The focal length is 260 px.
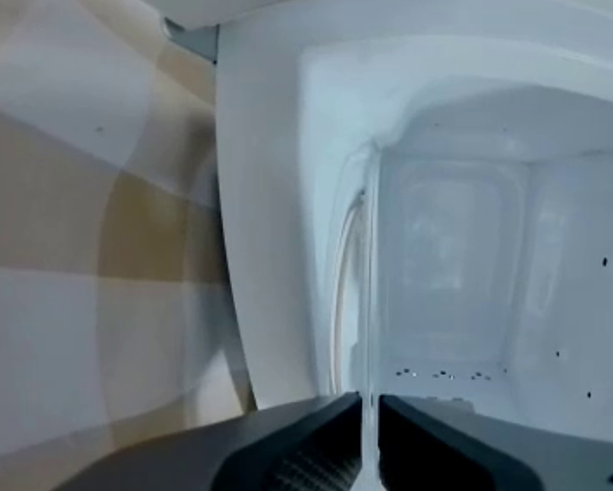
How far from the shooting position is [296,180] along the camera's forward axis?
0.073 meters

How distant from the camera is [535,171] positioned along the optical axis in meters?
0.213

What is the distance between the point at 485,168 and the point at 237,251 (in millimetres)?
290

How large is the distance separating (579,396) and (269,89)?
0.289m

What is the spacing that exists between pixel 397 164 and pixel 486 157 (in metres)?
0.100

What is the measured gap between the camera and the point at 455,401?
0.236 meters

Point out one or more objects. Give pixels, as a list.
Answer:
- turntable plate [368, 275]

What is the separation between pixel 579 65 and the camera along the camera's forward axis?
0.140ft

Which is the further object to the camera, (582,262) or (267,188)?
(582,262)

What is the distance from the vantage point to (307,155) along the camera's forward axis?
2.96 inches

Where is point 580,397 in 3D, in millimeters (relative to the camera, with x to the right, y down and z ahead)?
(218, 123, 119)

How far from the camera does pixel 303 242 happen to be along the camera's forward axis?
0.078 m

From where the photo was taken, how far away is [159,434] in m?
0.075

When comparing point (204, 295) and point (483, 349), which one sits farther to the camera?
point (483, 349)

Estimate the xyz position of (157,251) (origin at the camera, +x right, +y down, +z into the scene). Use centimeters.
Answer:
(-4.9, 0.1, 8.5)

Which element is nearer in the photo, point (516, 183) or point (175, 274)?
point (175, 274)

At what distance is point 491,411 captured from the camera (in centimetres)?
20.9

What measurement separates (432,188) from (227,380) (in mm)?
283
